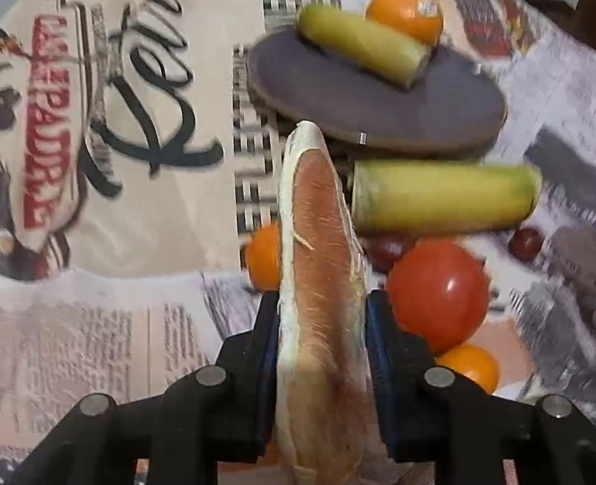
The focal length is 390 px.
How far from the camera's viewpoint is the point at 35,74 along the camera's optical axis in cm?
24.8

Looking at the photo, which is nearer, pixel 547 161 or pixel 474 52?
pixel 547 161

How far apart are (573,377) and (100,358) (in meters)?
0.232

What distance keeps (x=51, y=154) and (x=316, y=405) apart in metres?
0.244

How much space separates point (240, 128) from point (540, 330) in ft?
0.697

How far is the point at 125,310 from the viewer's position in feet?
0.589

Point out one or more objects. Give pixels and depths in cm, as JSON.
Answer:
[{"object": "red tomato", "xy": [439, 293], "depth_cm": 14.7}, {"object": "pink-fleshed citrus wedge", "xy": [321, 277], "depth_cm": 10.2}]

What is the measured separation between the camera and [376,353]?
9.0cm

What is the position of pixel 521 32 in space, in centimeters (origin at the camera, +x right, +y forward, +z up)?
(24.1, 32.9, 22.4)

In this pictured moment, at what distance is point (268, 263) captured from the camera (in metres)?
0.170

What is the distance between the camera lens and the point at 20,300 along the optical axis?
0.573 feet

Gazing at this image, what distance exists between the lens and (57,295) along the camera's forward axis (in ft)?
0.575

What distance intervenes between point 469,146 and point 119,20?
1.054ft

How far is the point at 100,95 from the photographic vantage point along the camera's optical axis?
0.775 feet

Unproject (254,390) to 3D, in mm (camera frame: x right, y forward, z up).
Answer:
(-10, 78, -31)

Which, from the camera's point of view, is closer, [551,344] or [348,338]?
[348,338]

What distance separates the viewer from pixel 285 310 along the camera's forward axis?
0.319ft

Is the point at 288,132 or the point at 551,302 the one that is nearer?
the point at 551,302
